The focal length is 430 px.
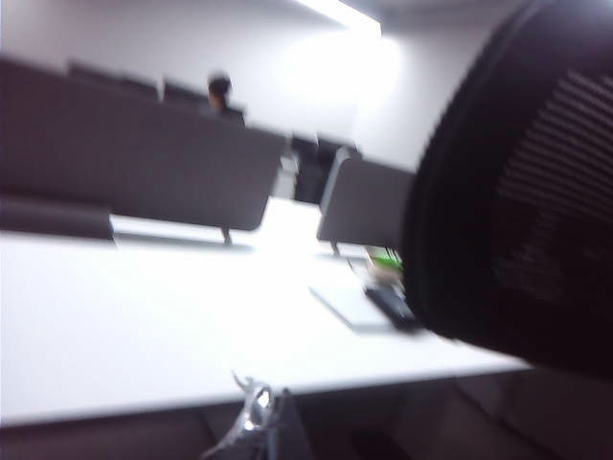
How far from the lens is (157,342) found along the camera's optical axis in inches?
26.00

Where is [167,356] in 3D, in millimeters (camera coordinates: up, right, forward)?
(-181, -214, 633)

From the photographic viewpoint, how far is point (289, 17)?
3.269 metres

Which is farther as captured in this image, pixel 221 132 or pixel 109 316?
pixel 221 132

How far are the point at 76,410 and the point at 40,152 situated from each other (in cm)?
74.4

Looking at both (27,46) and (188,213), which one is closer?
(188,213)

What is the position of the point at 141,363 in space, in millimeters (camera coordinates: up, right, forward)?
(-182, -238, 600)

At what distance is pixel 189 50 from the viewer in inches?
124.95

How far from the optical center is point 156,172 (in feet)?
3.759

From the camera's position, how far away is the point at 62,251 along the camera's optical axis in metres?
0.891

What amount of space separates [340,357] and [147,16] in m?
3.089

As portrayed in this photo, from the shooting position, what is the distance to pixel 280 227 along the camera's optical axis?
1679mm

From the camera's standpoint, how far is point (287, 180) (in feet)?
11.262

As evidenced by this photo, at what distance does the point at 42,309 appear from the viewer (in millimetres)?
663

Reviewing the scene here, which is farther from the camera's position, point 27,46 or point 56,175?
point 27,46

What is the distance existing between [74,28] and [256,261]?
107.22 inches

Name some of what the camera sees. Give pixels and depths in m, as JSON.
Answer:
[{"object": "table", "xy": [145, 327], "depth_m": 0.694}]

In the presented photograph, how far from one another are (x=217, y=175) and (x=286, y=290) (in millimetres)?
413
